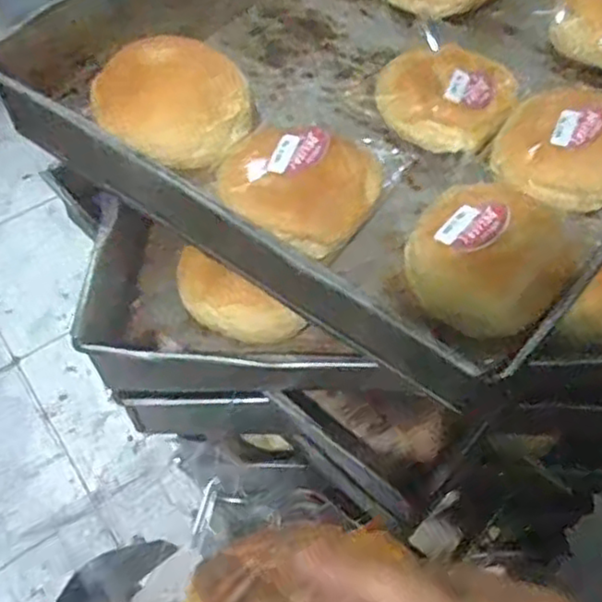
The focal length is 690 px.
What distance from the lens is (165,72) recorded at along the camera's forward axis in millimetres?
475

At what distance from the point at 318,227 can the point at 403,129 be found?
105 millimetres

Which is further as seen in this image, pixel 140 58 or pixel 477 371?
pixel 140 58

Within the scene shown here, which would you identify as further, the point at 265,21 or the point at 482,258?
the point at 265,21

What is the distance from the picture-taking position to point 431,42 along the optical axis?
1.658ft

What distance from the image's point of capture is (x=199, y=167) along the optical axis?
0.478m

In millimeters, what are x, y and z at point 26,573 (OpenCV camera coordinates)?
(-376, 377, 990)

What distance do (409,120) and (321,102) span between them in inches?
3.47

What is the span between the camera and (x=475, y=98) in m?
0.452

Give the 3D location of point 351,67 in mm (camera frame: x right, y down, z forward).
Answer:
(41, -183, 539)

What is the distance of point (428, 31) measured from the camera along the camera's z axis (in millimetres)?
504

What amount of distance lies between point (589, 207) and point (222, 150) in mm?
246

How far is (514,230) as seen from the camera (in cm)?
37.7

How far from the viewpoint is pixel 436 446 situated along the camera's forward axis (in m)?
0.486

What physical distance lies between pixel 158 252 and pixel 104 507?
63.3 centimetres

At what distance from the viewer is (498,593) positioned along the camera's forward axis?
0.249m

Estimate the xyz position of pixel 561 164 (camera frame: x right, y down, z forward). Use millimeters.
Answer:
(162, -85, 415)

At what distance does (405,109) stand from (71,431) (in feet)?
2.733

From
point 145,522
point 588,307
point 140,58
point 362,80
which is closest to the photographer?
point 588,307

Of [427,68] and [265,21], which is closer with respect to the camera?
[427,68]

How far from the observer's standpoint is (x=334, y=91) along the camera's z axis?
525 mm

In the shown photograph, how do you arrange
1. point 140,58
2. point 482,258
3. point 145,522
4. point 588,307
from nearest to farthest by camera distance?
1. point 482,258
2. point 588,307
3. point 140,58
4. point 145,522

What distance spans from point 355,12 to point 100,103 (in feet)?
0.756
